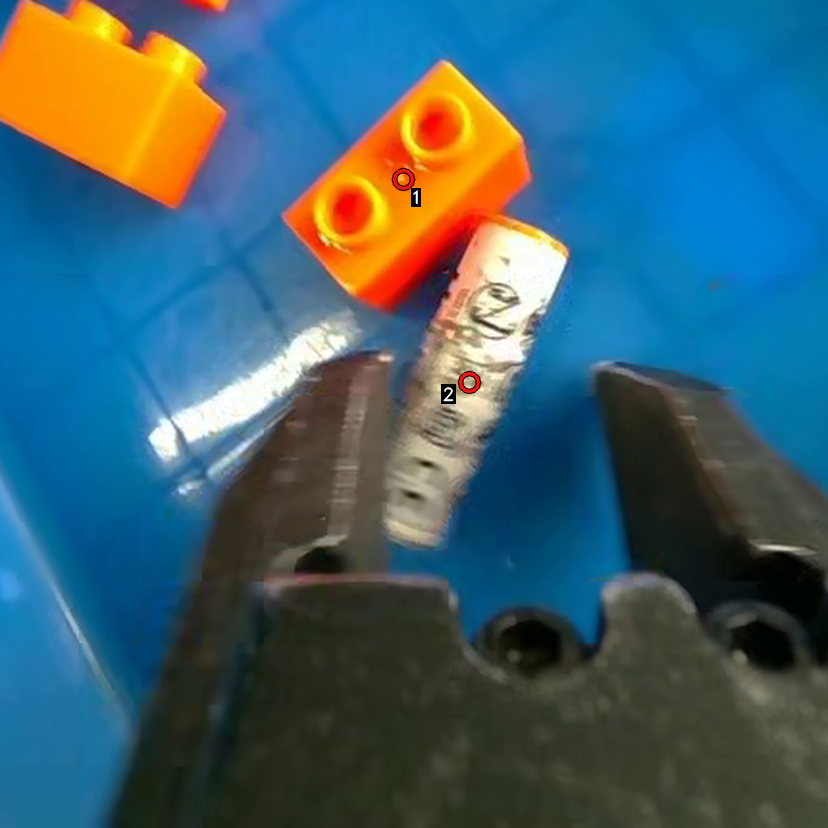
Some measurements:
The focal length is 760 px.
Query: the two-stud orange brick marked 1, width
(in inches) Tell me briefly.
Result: Something like 0.8 inches.
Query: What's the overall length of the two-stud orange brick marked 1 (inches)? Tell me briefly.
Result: 1.2 inches or so.
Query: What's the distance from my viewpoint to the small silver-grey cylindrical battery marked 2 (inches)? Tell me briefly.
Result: It's roughly 4.2 inches from the lens.
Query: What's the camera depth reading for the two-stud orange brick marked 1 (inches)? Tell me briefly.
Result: About 4.0 inches from the camera.
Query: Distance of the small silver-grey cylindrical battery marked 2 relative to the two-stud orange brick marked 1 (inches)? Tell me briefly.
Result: 1.1 inches or so.
